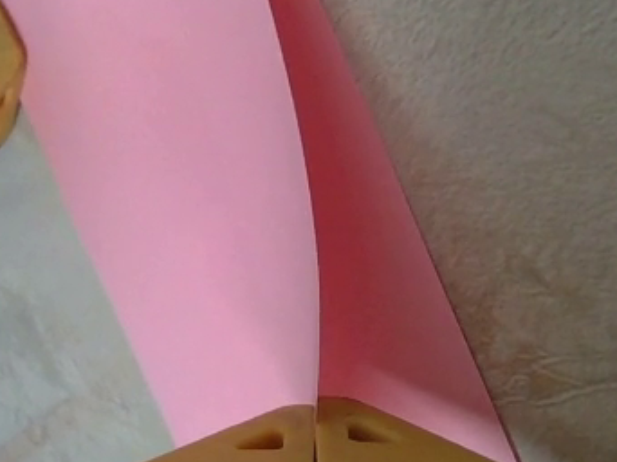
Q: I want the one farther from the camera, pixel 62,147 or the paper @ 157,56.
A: Pixel 62,147
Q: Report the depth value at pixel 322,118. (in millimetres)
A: 88 millimetres
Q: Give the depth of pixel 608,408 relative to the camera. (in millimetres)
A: 79 millimetres
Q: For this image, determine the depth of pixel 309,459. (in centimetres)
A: 7.7 centimetres
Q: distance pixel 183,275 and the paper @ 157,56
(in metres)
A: 0.046 metres
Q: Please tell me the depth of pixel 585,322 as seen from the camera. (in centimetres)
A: 7.6 centimetres
